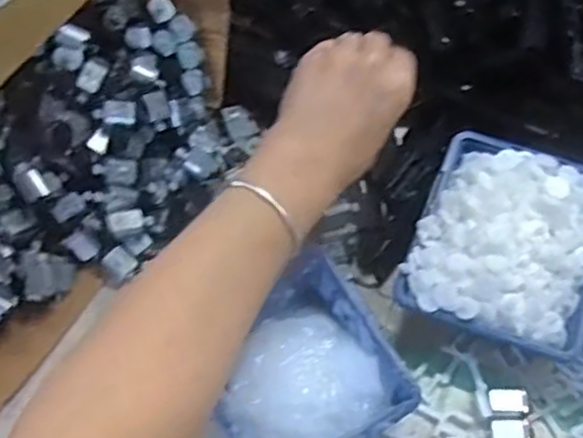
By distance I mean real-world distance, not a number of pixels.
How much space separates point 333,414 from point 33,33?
31.6 centimetres

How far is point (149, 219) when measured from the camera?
507 mm

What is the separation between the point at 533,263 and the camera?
423 mm

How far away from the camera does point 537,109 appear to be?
524mm

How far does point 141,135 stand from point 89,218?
0.239ft

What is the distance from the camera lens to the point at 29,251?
49.3cm

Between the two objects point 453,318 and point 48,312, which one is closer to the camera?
point 453,318

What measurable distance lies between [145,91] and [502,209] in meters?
0.27

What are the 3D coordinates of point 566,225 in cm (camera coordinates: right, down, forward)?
(18.1, 0.4, 43.2)

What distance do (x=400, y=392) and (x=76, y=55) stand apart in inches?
12.77

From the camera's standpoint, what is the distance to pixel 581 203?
1.450ft

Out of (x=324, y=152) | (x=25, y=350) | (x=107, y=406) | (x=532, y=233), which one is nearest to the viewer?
(x=107, y=406)

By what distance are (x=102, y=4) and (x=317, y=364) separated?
322 mm

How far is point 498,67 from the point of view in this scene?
540 mm

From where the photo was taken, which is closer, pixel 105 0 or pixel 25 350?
pixel 25 350

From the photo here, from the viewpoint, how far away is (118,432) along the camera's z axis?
0.25 m

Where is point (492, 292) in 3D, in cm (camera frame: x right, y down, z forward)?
(12.7, 4.7, 41.7)

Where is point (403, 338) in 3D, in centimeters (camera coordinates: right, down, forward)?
(7.9, 8.4, 46.8)

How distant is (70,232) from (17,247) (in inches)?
1.46

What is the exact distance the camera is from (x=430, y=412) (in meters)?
0.43

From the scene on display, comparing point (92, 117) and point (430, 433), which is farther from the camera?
point (92, 117)

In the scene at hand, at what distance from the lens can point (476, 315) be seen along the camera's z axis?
0.41 meters

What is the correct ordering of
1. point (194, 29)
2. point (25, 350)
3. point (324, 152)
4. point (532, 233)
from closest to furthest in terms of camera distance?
point (324, 152)
point (532, 233)
point (25, 350)
point (194, 29)
